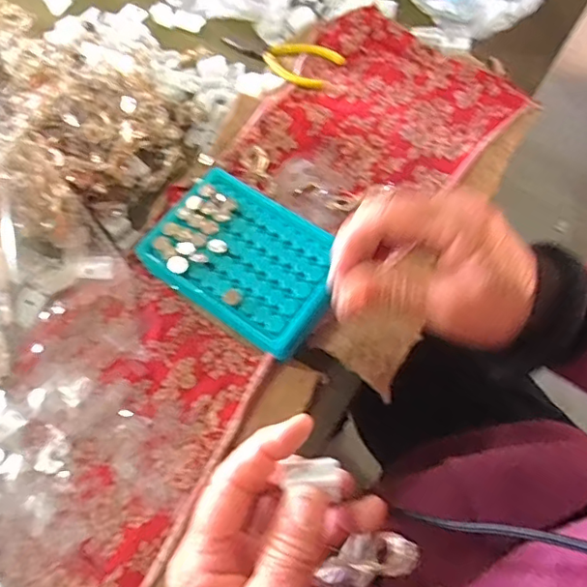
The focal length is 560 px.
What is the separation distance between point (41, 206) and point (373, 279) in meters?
0.261

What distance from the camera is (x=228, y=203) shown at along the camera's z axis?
419 millimetres

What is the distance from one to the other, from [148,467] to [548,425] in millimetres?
346

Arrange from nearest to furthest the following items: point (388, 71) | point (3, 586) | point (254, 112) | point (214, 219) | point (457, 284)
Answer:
point (457, 284) → point (3, 586) → point (214, 219) → point (254, 112) → point (388, 71)

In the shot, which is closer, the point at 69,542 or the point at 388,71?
the point at 69,542

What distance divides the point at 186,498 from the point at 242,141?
285 millimetres

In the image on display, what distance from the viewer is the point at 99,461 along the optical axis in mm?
366

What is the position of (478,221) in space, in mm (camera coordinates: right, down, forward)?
(94, -37, 291)

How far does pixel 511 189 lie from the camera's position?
4.161 ft

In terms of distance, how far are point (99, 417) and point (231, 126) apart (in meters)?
0.258

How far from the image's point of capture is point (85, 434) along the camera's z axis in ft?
1.224

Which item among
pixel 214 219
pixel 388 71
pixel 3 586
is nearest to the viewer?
pixel 3 586

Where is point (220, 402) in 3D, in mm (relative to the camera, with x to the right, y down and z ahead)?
(-51, 75, 386)

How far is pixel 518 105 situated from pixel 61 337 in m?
0.433

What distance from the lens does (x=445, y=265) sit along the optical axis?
29.8 cm

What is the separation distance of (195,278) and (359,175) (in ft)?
0.560

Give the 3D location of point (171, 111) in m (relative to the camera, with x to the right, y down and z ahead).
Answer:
(-0.109, -0.162, 0.482)

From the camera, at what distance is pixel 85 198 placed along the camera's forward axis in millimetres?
425

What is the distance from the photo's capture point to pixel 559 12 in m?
0.567

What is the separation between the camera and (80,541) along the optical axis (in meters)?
0.346

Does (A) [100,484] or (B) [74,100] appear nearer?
(A) [100,484]

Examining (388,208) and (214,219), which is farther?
(214,219)

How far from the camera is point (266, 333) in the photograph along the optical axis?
1.257ft
